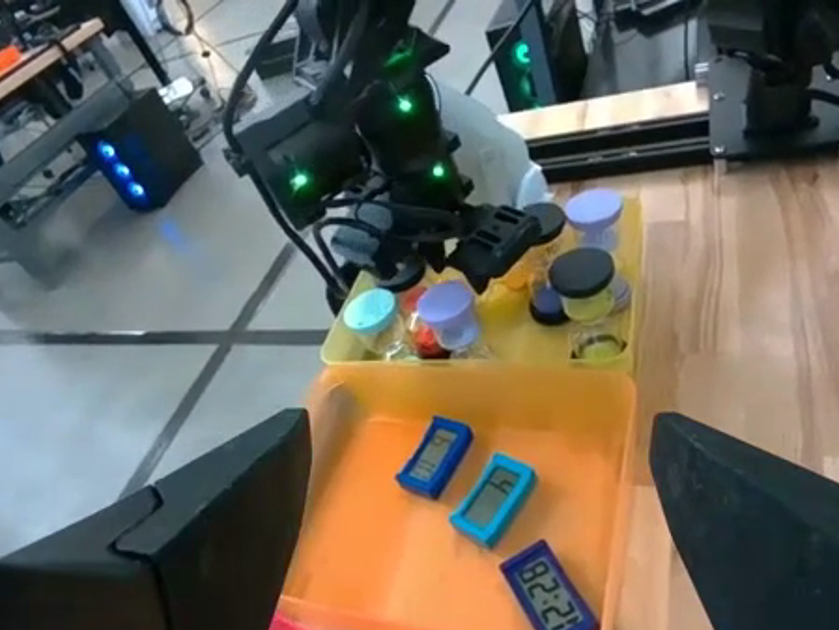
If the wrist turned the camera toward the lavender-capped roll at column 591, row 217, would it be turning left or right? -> right
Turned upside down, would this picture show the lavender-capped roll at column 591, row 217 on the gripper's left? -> yes
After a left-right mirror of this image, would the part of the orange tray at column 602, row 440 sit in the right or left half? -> left
